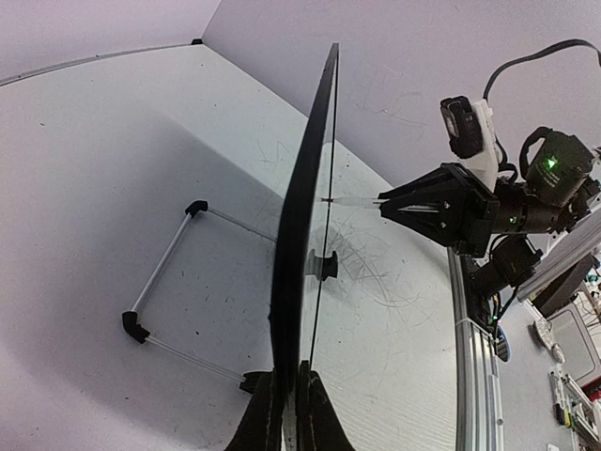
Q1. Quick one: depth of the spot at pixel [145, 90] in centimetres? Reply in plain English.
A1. Looks like 40.5 cm.

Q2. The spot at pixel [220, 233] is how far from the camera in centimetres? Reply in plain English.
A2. About 31.9 cm from the camera.

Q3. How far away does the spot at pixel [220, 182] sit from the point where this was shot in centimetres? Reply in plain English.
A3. Approximately 36.9 cm.

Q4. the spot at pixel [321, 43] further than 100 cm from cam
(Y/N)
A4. N

